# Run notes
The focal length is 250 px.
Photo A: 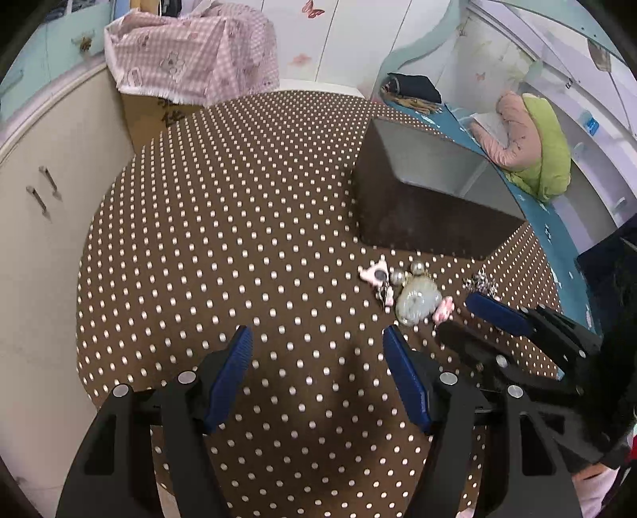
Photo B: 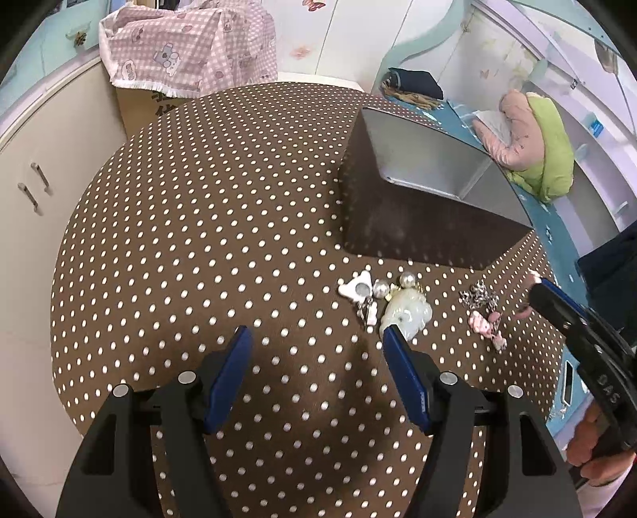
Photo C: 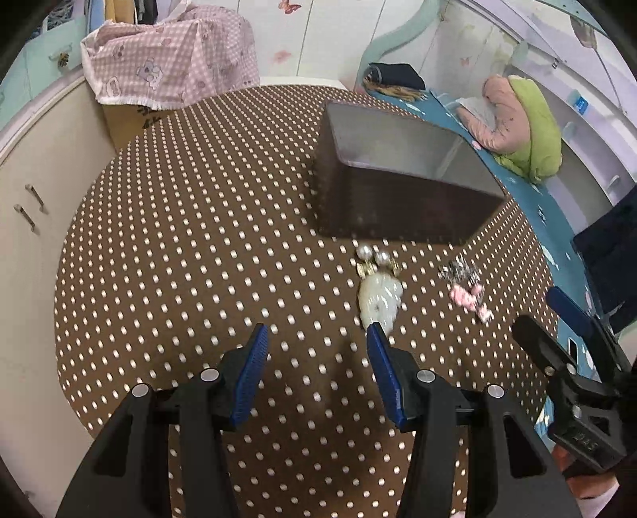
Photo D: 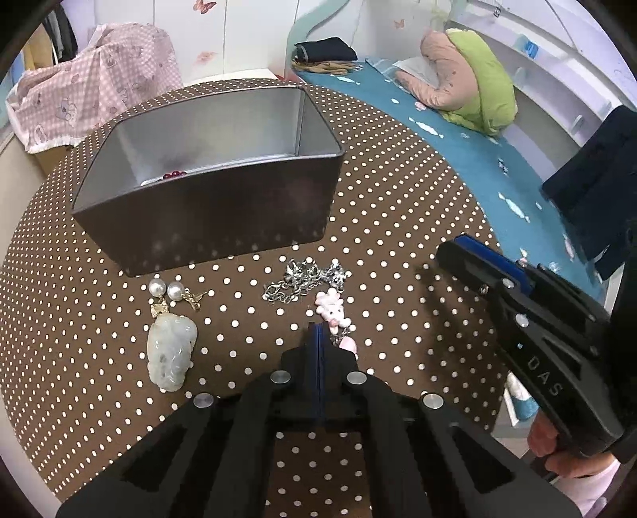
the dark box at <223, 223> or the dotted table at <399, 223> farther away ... dotted table
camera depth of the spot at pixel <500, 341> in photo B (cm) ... 15
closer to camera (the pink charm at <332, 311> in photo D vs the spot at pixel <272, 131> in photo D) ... pink charm at <332, 311> in photo D
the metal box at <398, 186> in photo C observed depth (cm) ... 14
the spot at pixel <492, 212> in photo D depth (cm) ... 67
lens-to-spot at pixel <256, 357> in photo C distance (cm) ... 9
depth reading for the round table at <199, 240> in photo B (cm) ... 15
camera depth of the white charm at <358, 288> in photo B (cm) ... 15
